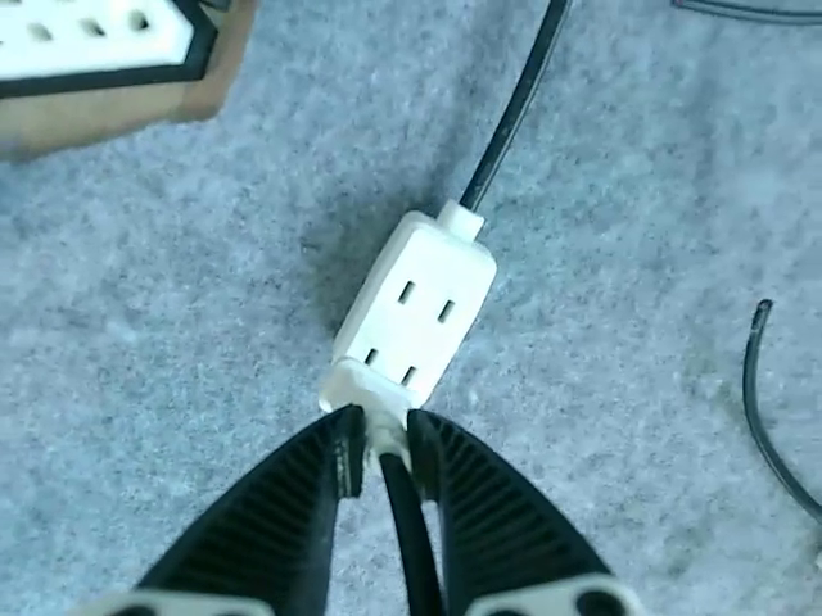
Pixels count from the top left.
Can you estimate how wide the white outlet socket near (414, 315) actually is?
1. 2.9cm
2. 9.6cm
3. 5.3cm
1. 2.9cm

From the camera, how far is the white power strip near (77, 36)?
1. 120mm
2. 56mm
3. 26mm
1. 120mm

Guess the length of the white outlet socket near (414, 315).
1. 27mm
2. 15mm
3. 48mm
3. 48mm

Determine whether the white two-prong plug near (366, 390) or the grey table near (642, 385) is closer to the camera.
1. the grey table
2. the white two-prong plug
2. the white two-prong plug

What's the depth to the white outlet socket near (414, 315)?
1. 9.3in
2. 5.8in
2. 5.8in

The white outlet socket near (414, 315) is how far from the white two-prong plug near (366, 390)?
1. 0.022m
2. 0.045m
1. 0.022m

